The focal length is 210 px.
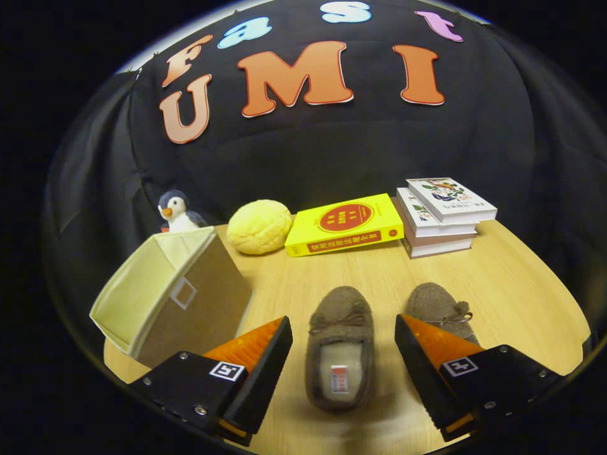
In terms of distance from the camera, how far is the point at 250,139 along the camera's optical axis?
0.634 m

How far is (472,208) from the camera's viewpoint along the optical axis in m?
0.336

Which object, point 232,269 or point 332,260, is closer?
point 232,269

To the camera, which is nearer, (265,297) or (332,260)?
(265,297)

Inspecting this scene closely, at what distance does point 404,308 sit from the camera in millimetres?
271

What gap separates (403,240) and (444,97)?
0.588 m

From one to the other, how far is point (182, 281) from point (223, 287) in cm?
8.8

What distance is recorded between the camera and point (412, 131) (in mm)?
537

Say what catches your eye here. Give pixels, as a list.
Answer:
- wooden table (520, 284)

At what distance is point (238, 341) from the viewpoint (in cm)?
10.4

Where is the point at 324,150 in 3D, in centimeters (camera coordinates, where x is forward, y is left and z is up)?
(62.1, -5.9, 28.5)

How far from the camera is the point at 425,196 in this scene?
16.65 inches

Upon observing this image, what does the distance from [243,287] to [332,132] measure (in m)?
0.552

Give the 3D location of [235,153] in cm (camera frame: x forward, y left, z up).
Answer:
(67.0, 25.1, 29.9)

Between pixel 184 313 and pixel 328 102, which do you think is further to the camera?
pixel 328 102

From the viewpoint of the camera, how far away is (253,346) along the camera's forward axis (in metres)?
0.099

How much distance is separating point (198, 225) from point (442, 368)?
0.669 meters

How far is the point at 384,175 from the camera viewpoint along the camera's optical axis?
0.634m
